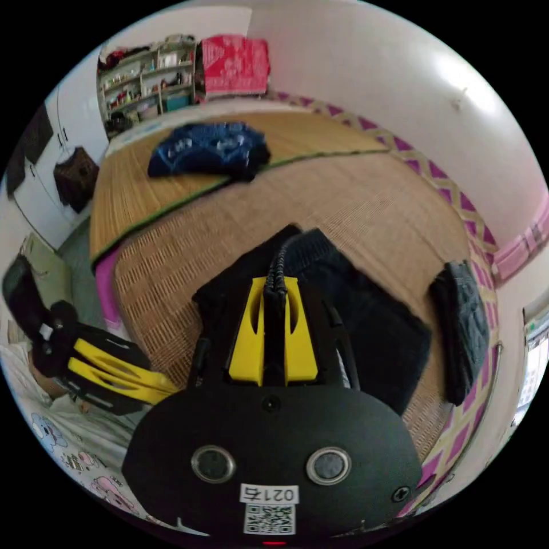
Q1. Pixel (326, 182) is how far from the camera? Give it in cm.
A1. 44.2

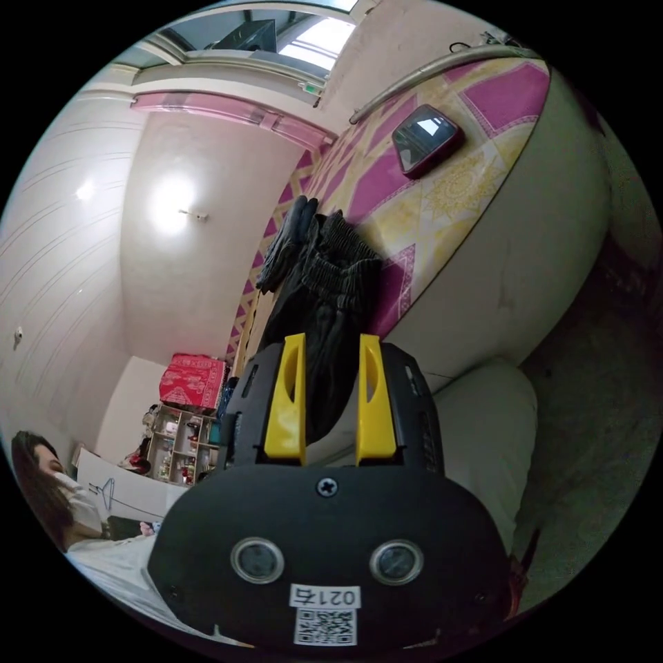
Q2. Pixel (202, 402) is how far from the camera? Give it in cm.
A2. 256.6

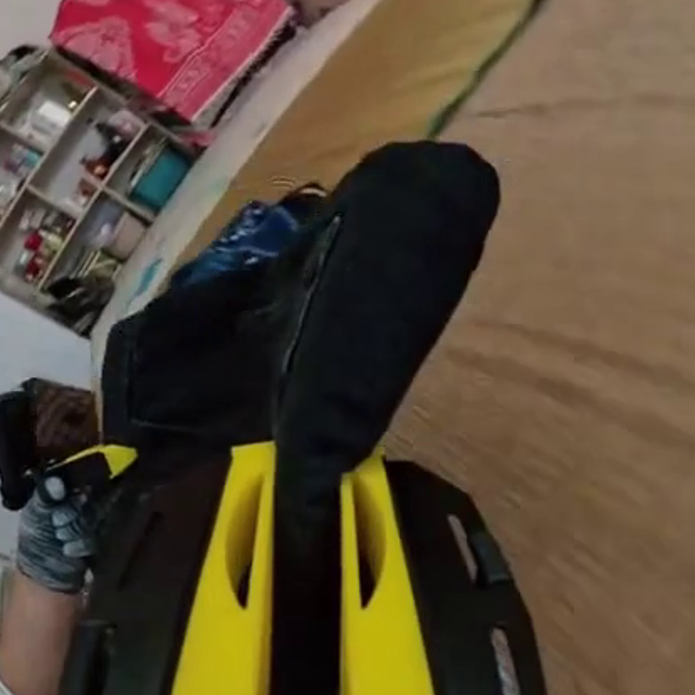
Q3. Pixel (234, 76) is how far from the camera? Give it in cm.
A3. 230.5

